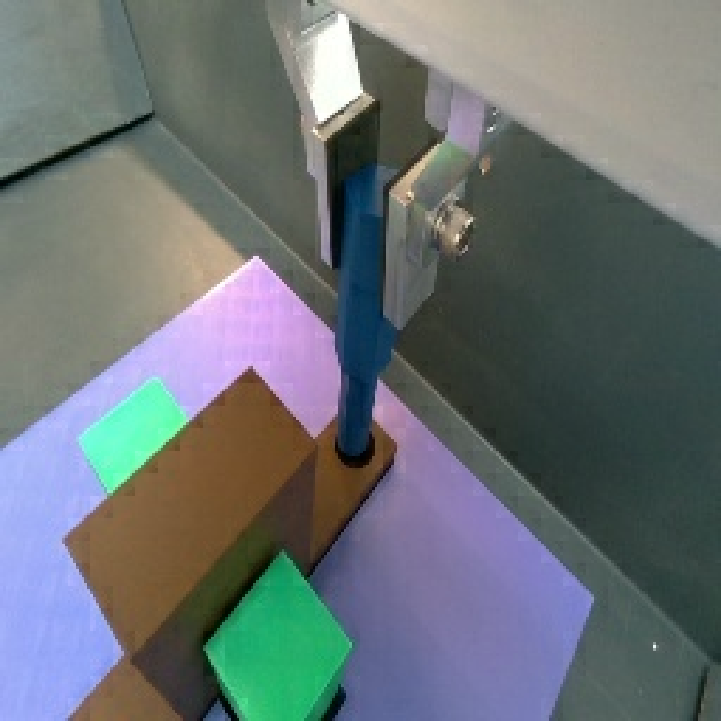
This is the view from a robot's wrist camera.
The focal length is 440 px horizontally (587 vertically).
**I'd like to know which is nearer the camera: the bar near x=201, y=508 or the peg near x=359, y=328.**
The bar

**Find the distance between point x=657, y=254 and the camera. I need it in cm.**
21.1 cm

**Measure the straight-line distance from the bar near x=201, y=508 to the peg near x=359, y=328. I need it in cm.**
7.5 cm

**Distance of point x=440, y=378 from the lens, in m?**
0.306 m

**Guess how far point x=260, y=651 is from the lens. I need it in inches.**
4.8 in

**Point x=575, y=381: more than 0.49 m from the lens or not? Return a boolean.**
False

